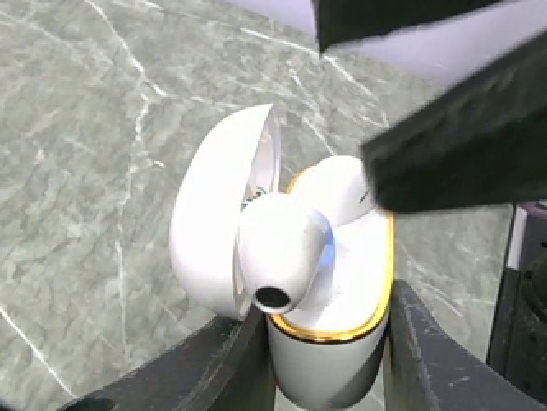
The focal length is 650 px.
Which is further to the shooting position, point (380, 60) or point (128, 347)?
point (380, 60)

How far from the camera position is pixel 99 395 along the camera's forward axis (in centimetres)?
8.4

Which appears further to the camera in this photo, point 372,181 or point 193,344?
point 193,344

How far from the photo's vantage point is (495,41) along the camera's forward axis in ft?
2.16

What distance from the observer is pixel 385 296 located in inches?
4.40

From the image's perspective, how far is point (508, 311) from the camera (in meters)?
0.46

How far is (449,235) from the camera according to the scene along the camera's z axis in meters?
0.51

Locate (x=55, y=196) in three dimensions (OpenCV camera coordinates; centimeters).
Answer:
(-15.1, -0.6, 47.4)

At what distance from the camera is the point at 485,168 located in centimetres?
6.4

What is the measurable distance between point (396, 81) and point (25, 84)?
1.122 ft

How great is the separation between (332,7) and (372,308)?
0.164 ft

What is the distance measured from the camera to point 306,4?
718 mm

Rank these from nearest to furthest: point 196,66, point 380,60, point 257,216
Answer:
point 257,216 < point 196,66 < point 380,60

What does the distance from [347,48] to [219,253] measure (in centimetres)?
60.6

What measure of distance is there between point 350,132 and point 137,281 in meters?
0.24

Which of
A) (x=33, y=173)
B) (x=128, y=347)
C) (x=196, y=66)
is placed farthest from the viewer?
(x=196, y=66)

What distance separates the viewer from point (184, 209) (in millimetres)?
110

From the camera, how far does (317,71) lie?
0.64 m

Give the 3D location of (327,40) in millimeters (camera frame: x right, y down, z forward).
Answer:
(8, -23, 91)

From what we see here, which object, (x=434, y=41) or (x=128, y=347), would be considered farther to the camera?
(x=434, y=41)

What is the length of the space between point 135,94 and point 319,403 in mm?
482

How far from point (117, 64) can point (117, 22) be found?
7.0cm

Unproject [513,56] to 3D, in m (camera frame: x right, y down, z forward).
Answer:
(0.024, -0.015, 0.061)
